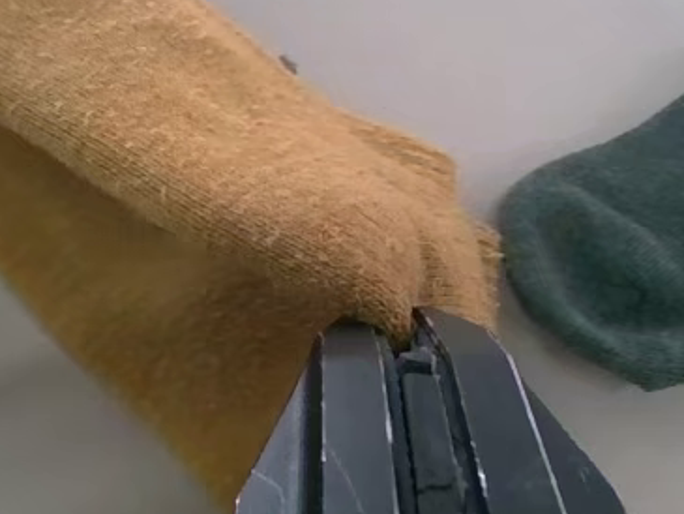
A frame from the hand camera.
Tell me: pixel (589, 280) or pixel (274, 199), which is nearer the camera? Return JSON. Answer: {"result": "pixel (274, 199)"}
Along the viewing direction, how far away is pixel (193, 171) (centimeters)? Return JSON. Answer: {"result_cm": 10.4}
Quick one: pixel (19, 23) nearer the lens than pixel (609, 351)? Return JSON. Answer: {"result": true}
I'd like to know the distance between pixel (589, 280) and pixel (193, 171). Answer in centimeters. Return JSON. Answer: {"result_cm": 12.2}
